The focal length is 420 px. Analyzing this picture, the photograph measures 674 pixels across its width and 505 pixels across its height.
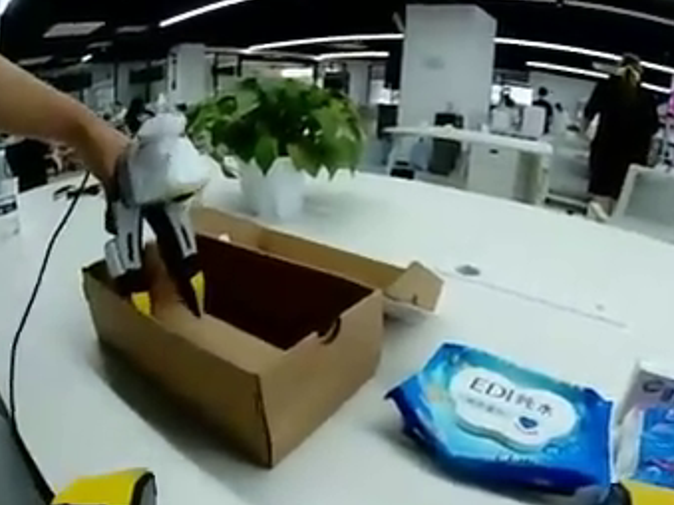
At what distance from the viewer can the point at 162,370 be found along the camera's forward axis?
1.086 ft

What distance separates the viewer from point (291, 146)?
0.770m

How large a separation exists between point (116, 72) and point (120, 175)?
6.572 meters

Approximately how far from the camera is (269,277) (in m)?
0.437

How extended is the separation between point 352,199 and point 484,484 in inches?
33.03

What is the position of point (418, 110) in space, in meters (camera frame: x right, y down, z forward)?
(1.116, -2.032, 5.657)

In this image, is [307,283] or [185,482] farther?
[307,283]

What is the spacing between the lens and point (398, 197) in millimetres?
1076

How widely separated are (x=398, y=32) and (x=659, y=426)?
20.087 ft

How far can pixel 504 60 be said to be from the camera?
5414 millimetres

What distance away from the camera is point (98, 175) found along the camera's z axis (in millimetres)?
356

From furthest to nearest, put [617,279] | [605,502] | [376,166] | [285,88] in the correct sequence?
[376,166] > [285,88] > [617,279] > [605,502]

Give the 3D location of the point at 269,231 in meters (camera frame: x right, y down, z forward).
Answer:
(-0.103, -0.032, 0.636)

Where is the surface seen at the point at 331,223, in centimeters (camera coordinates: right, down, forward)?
(-1.2, -5.8, 84.4)

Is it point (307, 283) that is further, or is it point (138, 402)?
point (307, 283)

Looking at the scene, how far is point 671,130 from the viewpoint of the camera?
247.7 centimetres

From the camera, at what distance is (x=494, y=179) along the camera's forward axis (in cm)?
315.2

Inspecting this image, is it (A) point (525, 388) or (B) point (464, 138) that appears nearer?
(A) point (525, 388)

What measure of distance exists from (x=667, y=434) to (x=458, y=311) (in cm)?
31.4

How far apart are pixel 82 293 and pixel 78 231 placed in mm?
350

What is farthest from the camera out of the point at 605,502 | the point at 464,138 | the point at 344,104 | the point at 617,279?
the point at 464,138

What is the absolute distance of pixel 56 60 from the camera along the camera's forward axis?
4.888 metres

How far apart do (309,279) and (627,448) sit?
0.317 m
